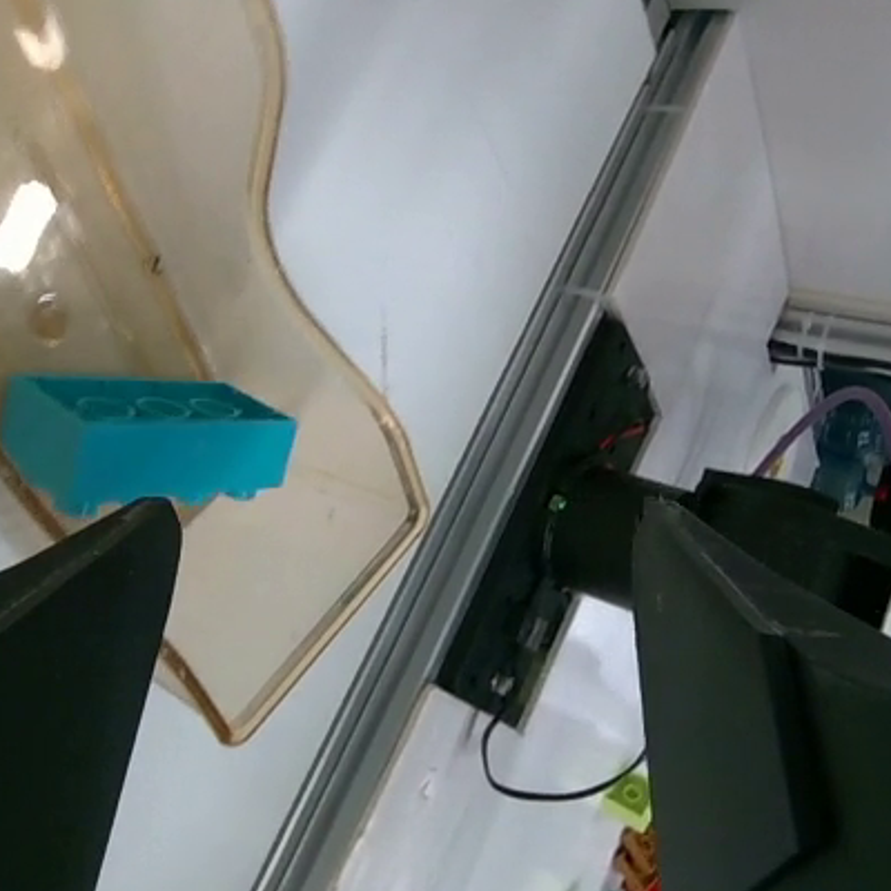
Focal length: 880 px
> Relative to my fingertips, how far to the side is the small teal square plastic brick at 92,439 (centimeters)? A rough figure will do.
left 6cm
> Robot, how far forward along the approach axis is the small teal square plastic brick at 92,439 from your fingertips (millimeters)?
30mm
